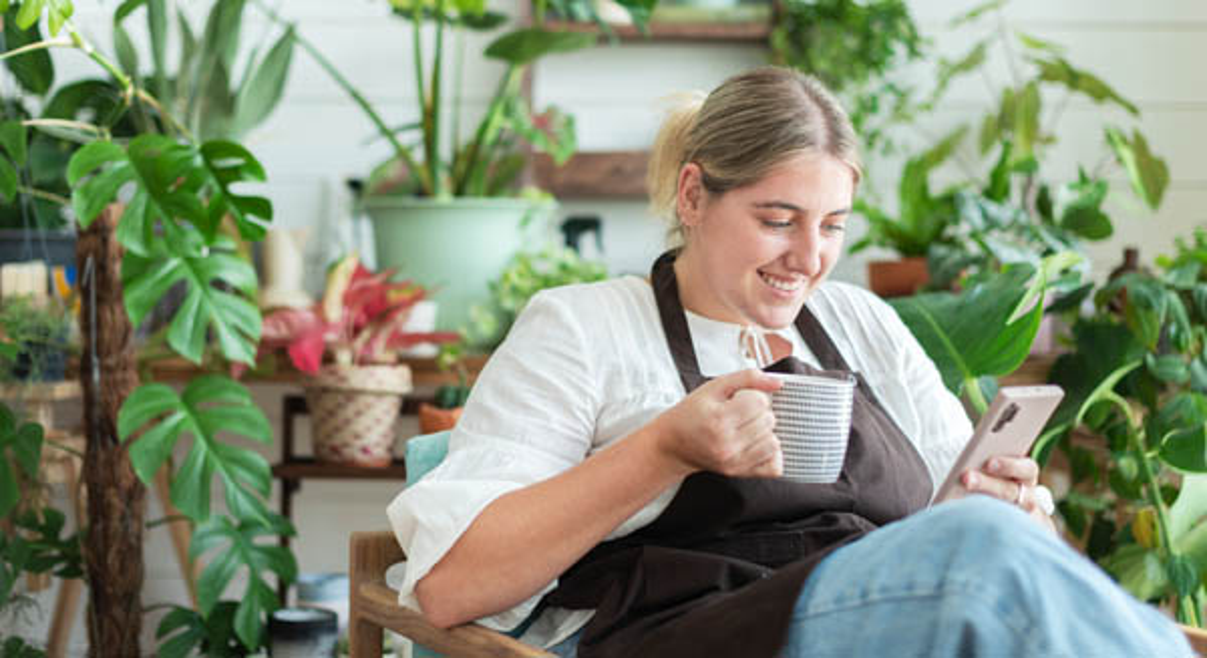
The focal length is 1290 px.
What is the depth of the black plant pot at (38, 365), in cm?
235.7
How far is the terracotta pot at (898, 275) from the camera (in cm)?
263.7
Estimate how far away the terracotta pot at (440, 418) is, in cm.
223.6
